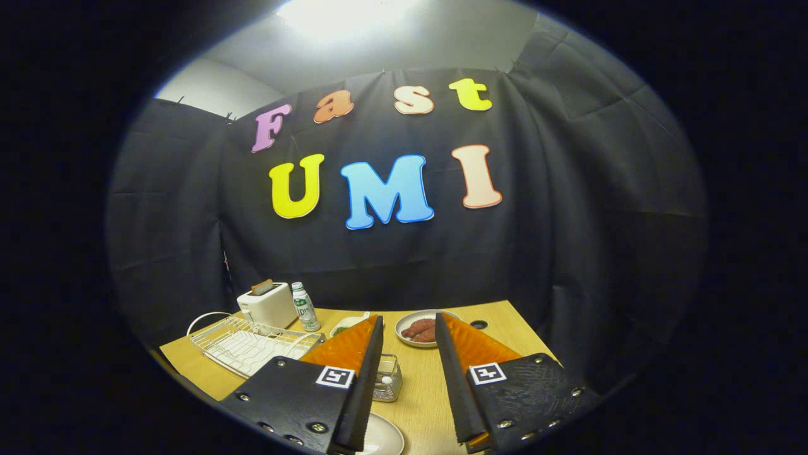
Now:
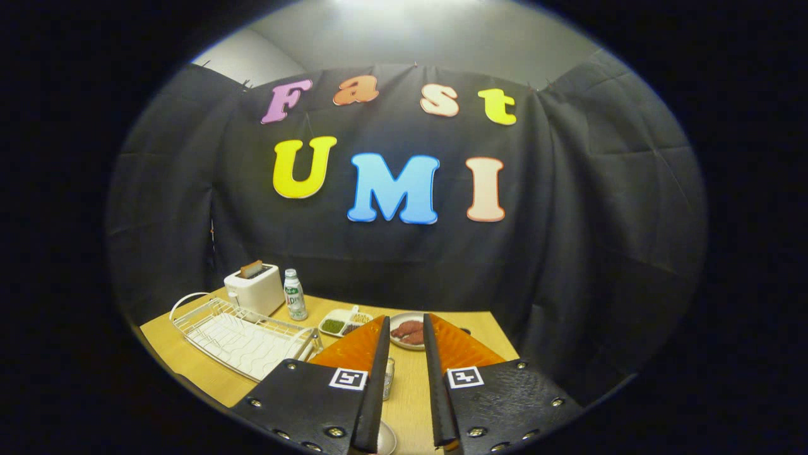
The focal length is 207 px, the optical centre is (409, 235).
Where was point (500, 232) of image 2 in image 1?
[501, 216]
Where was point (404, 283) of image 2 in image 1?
[415, 283]
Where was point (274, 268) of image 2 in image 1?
[283, 284]
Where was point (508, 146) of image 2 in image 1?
[490, 130]
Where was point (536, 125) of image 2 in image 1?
[513, 105]
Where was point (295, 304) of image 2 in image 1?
[306, 315]
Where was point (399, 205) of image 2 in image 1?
[393, 206]
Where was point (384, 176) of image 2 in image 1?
[374, 182]
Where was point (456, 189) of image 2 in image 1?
[447, 181]
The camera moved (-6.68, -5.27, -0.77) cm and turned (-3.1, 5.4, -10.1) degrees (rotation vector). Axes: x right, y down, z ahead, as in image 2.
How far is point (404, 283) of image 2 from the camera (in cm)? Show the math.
Match in image 1: (415, 283)
Lens distortion: too large to triangulate
Depth ≈ 81.2 cm
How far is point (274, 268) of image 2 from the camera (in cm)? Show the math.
Match in image 1: (283, 284)
Lens distortion: too large to triangulate
Depth ≈ 61.4 cm
